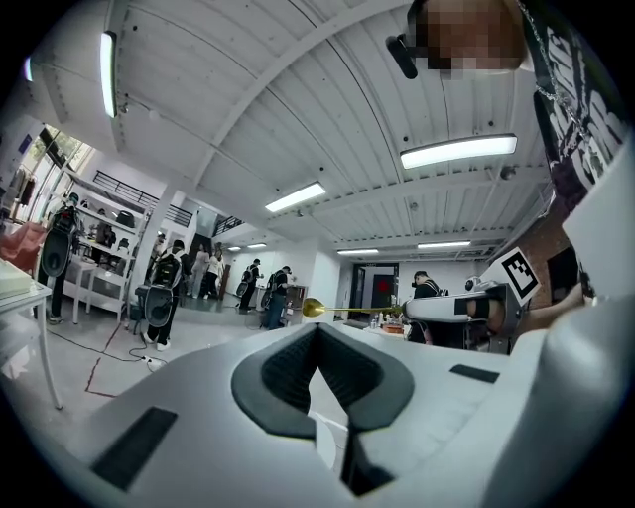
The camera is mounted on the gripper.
What's the camera's distance to the surface at (400, 171) in cm? Round it. Spell it out.
One hundred seventy-seven centimetres

What's the camera-distance offset of the surface at (347, 241) beyond the surface at (401, 227) in cm? Round it. Spell it out.
One hundred forty-four centimetres

Find the depth of the surface at (335, 129). Answer in cm. Round it. Spell it out.
One hundred forty-one centimetres

